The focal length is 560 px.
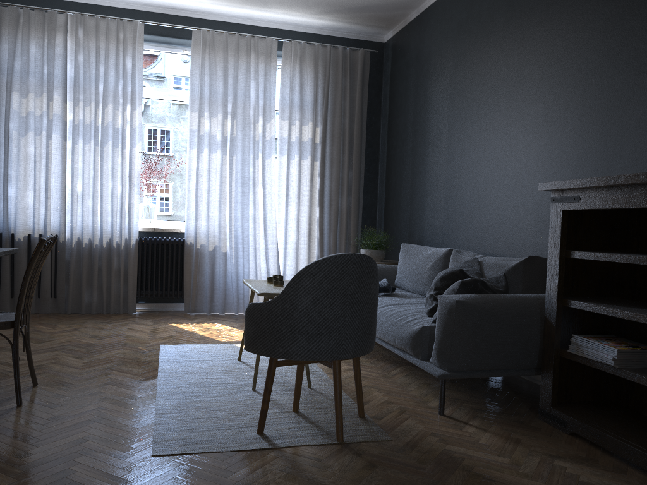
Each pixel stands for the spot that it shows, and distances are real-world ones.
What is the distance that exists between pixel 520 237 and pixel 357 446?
1.97 meters

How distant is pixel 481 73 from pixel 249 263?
9.26 ft

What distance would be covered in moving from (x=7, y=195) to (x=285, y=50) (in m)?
2.96

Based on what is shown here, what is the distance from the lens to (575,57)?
321 centimetres

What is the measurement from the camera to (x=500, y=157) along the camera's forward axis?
3.92m

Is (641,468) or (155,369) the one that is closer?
(641,468)

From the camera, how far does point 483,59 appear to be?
4.17 m

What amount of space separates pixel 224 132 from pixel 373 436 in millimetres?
3831

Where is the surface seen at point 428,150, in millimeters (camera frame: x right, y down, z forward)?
(941, -903, 5013)

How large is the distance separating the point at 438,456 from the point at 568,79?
229 cm

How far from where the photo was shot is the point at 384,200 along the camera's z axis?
6018mm

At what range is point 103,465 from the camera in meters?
2.07

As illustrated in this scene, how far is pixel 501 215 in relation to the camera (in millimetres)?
3887

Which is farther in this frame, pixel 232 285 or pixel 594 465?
pixel 232 285

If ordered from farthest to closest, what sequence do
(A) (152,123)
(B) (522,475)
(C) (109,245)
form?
1. (A) (152,123)
2. (C) (109,245)
3. (B) (522,475)

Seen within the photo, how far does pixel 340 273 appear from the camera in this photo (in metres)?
2.29

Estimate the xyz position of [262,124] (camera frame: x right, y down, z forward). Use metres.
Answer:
(-0.62, -1.28, 5.65)

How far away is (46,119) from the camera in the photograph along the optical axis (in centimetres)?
517

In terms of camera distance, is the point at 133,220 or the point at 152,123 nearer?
the point at 133,220

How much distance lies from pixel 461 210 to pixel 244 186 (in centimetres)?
223

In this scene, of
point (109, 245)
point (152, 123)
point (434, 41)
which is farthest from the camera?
point (152, 123)

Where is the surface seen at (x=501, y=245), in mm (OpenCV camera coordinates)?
(1231, -38, 3879)

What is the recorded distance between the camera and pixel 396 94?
5.77 metres
